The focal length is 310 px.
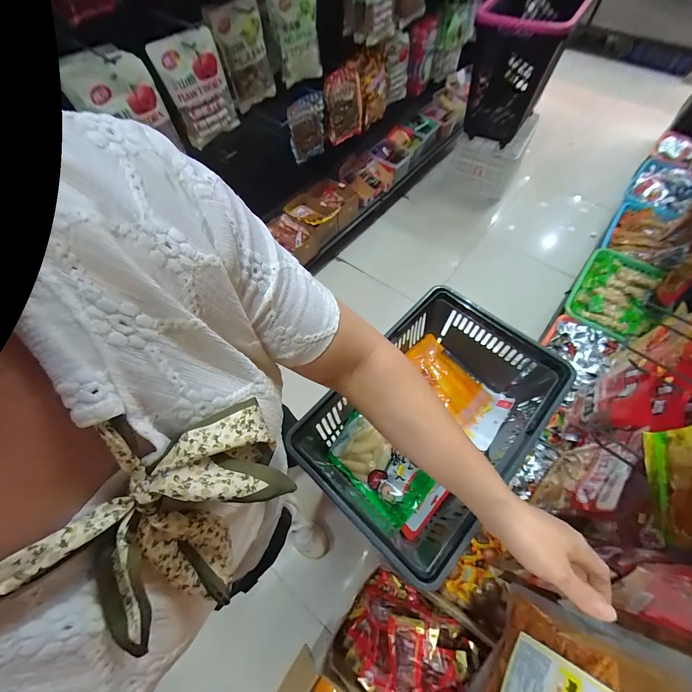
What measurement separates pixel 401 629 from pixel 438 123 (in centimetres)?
208.6

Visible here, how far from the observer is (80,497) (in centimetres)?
15.3

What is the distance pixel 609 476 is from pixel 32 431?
810 mm

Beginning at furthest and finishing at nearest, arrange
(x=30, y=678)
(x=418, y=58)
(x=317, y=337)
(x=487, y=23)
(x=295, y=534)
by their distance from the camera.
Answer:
(x=418, y=58)
(x=487, y=23)
(x=295, y=534)
(x=317, y=337)
(x=30, y=678)

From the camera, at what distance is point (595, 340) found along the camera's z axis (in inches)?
42.75

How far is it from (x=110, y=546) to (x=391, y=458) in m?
0.58

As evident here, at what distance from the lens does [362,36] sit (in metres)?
1.30

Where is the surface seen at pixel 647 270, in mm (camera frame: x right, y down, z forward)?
(1156, -288, 1202)

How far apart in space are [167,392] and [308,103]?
140.9 centimetres

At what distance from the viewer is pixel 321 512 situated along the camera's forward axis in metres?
1.10

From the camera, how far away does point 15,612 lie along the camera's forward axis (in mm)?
134

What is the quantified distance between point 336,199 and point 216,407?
1558 mm

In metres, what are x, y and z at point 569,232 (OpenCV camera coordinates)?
(1.234, -0.624, 1.733)

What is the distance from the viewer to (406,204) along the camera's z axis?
187.1cm

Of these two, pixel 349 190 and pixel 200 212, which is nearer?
pixel 200 212

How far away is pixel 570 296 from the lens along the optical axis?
1242mm

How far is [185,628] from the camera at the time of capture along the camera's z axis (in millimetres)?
187

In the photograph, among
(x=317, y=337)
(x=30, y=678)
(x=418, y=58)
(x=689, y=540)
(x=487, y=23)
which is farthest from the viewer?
(x=418, y=58)

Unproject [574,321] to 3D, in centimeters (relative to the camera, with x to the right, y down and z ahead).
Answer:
(83.2, -8.8, 114.3)

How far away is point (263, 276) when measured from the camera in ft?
0.71

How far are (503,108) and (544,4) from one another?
399 mm

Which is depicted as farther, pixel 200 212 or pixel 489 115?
pixel 489 115

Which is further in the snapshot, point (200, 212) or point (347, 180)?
point (347, 180)
